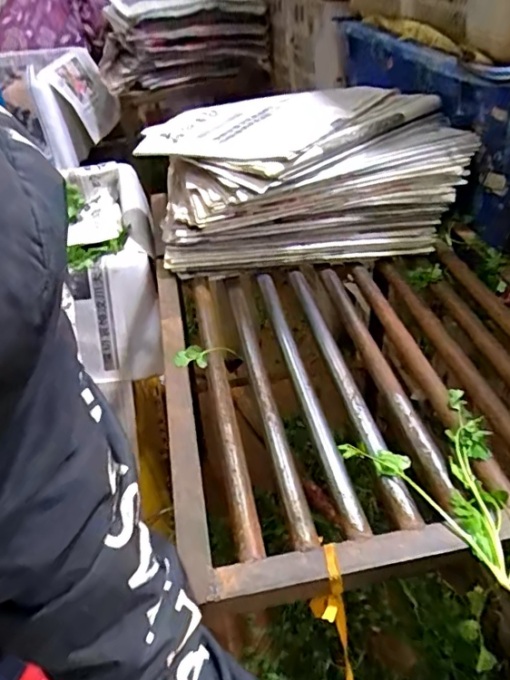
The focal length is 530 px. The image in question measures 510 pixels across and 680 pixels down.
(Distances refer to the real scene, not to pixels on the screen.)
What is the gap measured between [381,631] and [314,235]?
2.804 feet

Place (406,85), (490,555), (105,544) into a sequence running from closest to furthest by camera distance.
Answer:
(105,544)
(490,555)
(406,85)

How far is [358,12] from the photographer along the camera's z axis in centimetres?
116.8

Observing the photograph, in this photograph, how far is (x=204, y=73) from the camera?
1757mm

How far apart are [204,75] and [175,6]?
219 millimetres

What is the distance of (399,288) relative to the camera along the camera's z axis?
0.768 meters

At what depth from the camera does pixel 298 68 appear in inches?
64.94

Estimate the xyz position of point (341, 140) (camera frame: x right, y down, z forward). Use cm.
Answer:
(12.5, -28.7, 76.1)

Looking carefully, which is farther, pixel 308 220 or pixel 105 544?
pixel 308 220

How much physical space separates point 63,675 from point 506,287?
0.687m

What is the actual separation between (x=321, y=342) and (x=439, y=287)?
8.08 inches

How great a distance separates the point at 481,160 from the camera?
81.6 cm

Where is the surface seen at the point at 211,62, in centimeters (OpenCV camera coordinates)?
(-14.7, -94.8, 180.2)

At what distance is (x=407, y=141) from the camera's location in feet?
2.539

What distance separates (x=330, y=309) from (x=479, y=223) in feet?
1.013

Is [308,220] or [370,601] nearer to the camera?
[308,220]

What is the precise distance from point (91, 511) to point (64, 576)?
0.039 m

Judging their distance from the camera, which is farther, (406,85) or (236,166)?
(406,85)

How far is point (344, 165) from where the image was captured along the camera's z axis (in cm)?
73.9

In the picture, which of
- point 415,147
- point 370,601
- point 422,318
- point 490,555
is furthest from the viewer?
point 370,601

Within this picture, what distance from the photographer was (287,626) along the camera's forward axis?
1.141 metres

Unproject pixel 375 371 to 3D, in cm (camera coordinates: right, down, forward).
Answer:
(14.3, 3.7, 62.8)

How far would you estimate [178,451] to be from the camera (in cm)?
53.6
